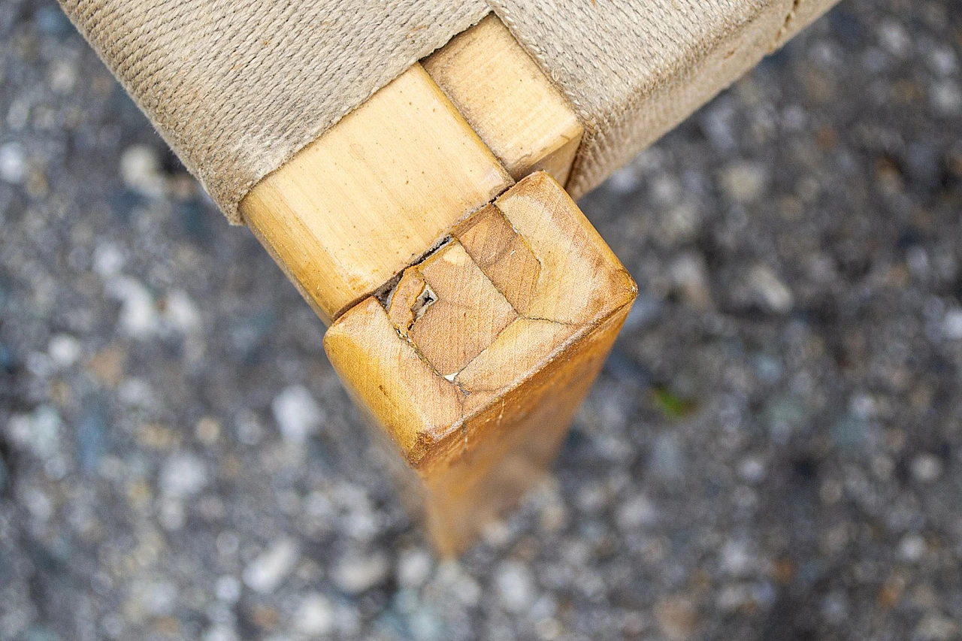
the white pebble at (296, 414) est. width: 2 centimeters.
